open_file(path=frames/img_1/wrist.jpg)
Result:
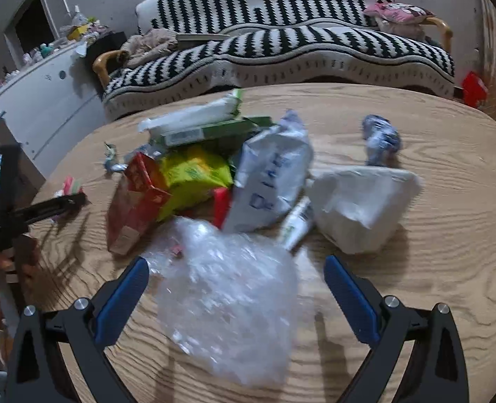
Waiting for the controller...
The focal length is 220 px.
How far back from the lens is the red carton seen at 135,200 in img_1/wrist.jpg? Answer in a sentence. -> The z-distance from the camera to the red carton seen at 135,200 in img_1/wrist.jpg is 16.2 cm.
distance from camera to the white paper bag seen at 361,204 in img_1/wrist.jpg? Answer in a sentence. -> The scene depth at the white paper bag seen at 361,204 in img_1/wrist.jpg is 11.3 cm.
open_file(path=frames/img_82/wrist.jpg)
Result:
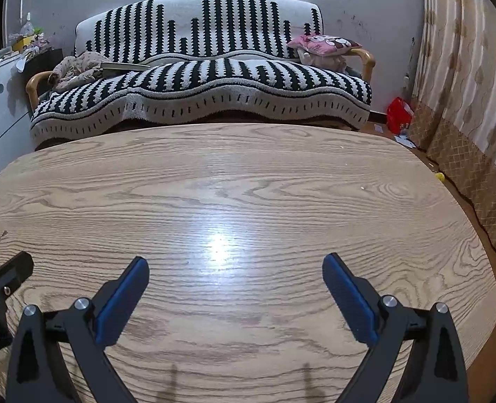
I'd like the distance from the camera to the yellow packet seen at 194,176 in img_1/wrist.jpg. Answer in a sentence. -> Measured from the camera, the yellow packet seen at 194,176 in img_1/wrist.jpg is 17.7 cm away.
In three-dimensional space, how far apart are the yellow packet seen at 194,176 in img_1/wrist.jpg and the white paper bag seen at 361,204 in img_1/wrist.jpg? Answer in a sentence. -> A straight line from the yellow packet seen at 194,176 in img_1/wrist.jpg to the white paper bag seen at 361,204 in img_1/wrist.jpg would be 13.1 cm long.
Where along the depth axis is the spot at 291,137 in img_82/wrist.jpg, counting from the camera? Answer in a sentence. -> The spot at 291,137 in img_82/wrist.jpg lies at roughly 39.8 cm from the camera.
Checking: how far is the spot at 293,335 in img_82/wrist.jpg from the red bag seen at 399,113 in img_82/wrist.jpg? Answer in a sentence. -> The distance separating the spot at 293,335 in img_82/wrist.jpg and the red bag seen at 399,113 in img_82/wrist.jpg is roughly 216.3 cm.
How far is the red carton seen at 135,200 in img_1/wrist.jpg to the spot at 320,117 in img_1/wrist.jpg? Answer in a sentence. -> distance from the red carton seen at 135,200 in img_1/wrist.jpg to the spot at 320,117 in img_1/wrist.jpg is roughly 25.6 cm
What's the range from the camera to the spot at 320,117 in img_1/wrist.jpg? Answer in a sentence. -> From the lens, the spot at 320,117 in img_1/wrist.jpg is about 27.5 cm away.
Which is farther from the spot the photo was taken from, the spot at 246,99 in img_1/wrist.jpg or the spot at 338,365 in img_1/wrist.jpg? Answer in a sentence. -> Between the spot at 338,365 in img_1/wrist.jpg and the spot at 246,99 in img_1/wrist.jpg, the one that lies farther from the camera is the spot at 246,99 in img_1/wrist.jpg.
